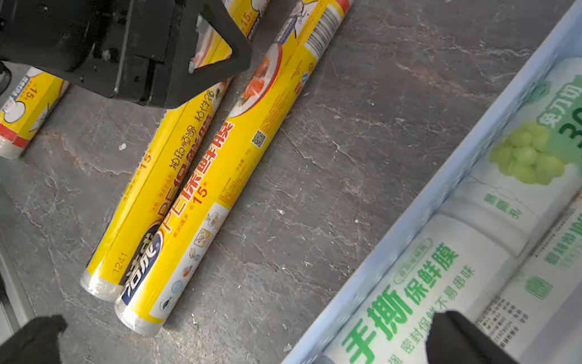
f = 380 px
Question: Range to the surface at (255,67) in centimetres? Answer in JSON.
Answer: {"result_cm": 34.4}

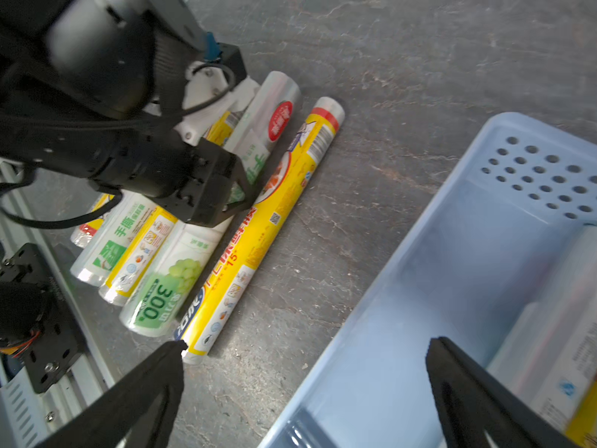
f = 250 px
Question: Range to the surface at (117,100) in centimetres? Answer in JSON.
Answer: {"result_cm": 12.6}

